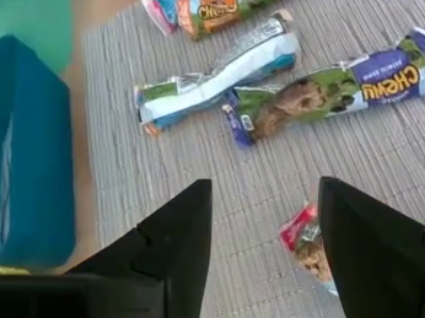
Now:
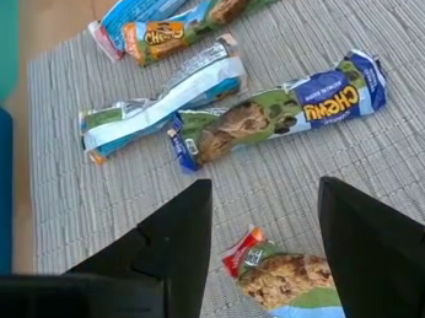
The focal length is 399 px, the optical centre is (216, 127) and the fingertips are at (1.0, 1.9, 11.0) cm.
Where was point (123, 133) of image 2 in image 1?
[178, 107]
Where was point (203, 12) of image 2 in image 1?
out of view
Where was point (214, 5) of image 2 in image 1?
out of view
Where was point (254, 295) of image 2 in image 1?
[310, 268]
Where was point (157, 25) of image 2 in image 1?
out of view
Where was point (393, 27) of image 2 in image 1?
out of view
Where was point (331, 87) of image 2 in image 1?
[390, 67]
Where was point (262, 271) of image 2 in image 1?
[318, 246]
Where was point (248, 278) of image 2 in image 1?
[305, 251]
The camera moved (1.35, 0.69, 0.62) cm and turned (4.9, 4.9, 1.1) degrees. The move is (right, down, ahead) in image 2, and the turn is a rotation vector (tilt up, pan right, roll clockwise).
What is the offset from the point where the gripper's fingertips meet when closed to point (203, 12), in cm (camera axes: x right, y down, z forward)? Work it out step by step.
Same point in image 1: out of view, so can't triangulate
Estimated depth ≈ 29.9 cm
Right of the camera = (x − centre x) × depth ÷ focal length = (203 − 216) × 29.9 ÷ 399 = -1.0 cm
Down from the camera = (y − centre y) × depth ÷ focal length = (12 − 127) × 29.9 ÷ 399 = -8.6 cm
From the fingertips = (right, down, depth) − fingertips = (-1.0, -8.6, 29.9) − (1.0, 1.9, 11.0) = (-2.0, -10.5, 18.9) cm
Between the fingers? no
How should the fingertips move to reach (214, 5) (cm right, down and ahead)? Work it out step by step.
Same point in image 1: out of view, so can't triangulate
Estimated depth ≈ 29.3 cm
Right of the camera = (x − centre x) × depth ÷ focal length = (214 − 216) × 29.3 ÷ 399 = -0.1 cm
Down from the camera = (y − centre y) × depth ÷ focal length = (5 − 127) × 29.3 ÷ 399 = -9.0 cm
From the fingertips = (right, down, depth) − fingertips = (-0.1, -9.0, 29.3) − (1.0, 1.9, 11.0) = (-1.1, -10.9, 18.3) cm
Between the fingers? no
